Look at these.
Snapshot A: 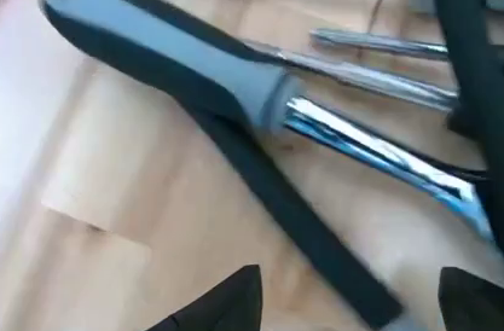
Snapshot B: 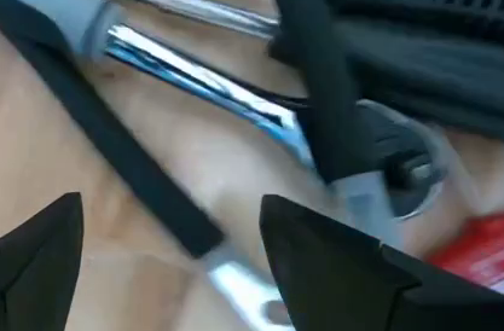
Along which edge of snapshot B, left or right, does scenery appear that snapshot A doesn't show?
right
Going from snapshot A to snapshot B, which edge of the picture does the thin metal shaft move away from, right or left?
right
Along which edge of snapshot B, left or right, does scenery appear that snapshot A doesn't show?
right
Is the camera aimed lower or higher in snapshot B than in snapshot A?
lower
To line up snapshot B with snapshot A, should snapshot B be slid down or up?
down
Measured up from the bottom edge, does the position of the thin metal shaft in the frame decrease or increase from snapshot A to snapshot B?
increase
